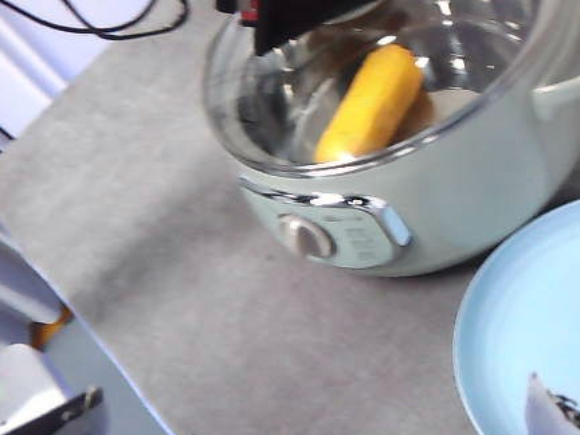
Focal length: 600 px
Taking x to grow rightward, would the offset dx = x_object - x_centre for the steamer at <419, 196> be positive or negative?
positive
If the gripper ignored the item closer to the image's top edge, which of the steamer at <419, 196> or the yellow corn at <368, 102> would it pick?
the steamer
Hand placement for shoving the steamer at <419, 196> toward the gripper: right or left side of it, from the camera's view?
right
